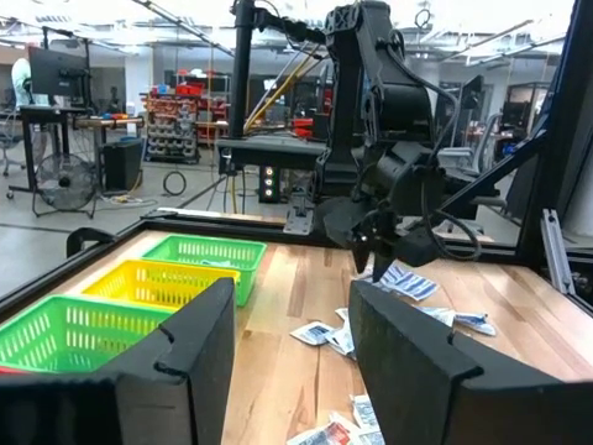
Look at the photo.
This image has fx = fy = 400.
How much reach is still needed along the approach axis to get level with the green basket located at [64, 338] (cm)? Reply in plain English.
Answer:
Still 22.8 centimetres.
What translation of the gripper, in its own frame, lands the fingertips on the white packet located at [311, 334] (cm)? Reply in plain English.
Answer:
Head 4.8 centimetres to the right, 21.7 centimetres down and 28.4 centimetres forward.
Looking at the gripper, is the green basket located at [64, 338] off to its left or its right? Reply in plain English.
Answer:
Left, as far as I can tell.
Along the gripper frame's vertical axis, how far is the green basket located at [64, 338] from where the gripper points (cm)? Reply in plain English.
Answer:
18.3 centimetres down relative to the gripper axis.
